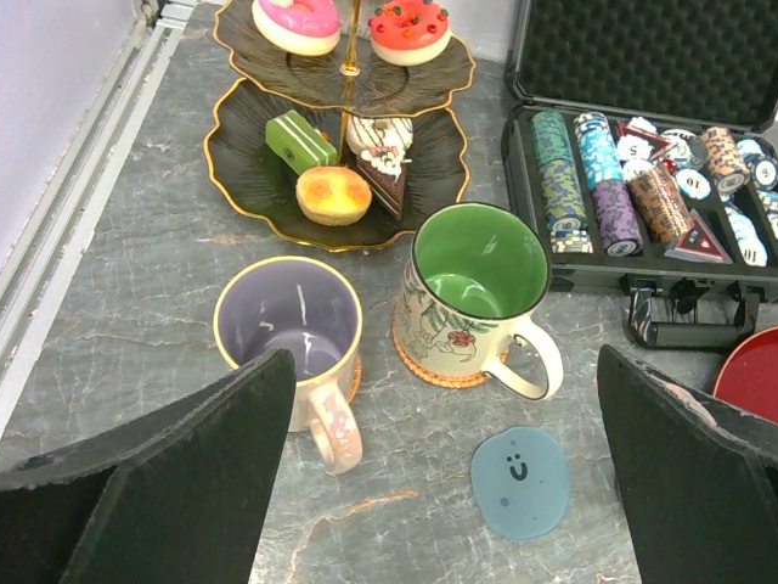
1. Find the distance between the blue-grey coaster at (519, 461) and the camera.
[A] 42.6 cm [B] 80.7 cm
A
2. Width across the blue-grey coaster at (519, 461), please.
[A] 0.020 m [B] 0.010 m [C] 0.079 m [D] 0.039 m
C
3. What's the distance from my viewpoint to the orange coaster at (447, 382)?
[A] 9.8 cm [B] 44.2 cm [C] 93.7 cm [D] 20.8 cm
B
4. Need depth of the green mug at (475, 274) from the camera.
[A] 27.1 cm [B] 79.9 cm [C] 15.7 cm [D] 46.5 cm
D
